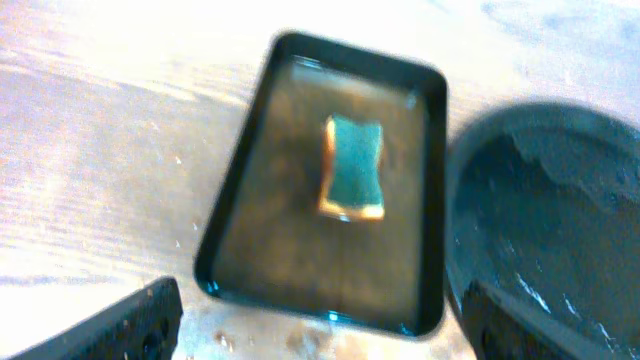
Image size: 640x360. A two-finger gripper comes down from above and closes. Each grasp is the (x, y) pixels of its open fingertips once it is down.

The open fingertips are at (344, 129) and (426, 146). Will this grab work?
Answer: No

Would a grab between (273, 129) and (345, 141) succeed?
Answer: No

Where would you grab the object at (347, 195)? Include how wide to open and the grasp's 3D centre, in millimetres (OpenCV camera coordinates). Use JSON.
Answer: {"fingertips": [[311, 169], [383, 178]], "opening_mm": 69, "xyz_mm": [24, -6, 308]}

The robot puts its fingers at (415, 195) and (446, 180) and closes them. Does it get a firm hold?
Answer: No

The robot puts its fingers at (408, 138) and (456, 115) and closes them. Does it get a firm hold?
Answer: Yes

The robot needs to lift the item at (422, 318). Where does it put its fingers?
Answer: [[409, 143], [455, 152]]

